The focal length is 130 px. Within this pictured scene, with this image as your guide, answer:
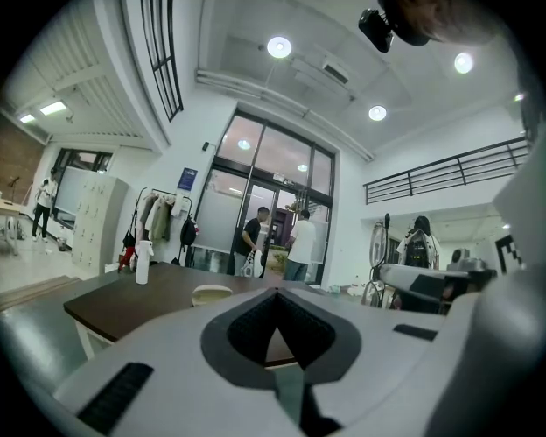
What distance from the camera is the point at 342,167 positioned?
149.13 inches

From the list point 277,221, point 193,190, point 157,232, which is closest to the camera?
point 157,232

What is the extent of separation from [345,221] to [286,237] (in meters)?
1.848

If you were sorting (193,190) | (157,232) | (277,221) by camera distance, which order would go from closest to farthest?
(157,232) < (193,190) < (277,221)

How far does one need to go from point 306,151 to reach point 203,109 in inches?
119.51

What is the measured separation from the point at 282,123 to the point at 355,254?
4.512 m

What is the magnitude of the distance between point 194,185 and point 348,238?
13.565ft

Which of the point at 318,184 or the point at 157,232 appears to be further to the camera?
the point at 318,184

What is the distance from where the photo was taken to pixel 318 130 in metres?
3.572

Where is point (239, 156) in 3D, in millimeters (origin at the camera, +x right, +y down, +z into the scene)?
(-811, -1504, 2986)

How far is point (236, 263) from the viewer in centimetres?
261.9

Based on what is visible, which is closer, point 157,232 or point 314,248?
point 157,232

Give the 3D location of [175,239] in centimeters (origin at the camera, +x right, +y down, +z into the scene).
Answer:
(-177.2, 37.4, 207.4)

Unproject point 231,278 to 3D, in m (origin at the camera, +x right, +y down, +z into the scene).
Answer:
(-0.298, 0.426, 0.875)

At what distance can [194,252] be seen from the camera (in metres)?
2.481

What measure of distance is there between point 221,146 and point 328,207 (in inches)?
131.10

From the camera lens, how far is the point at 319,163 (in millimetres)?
3838

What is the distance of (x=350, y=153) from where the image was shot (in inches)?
159.39

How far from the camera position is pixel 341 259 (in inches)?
134.55

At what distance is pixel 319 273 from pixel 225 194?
3.245 meters

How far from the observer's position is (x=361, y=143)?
3.964 meters

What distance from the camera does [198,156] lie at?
238.8 cm

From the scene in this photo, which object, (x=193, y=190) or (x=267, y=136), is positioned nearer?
(x=193, y=190)
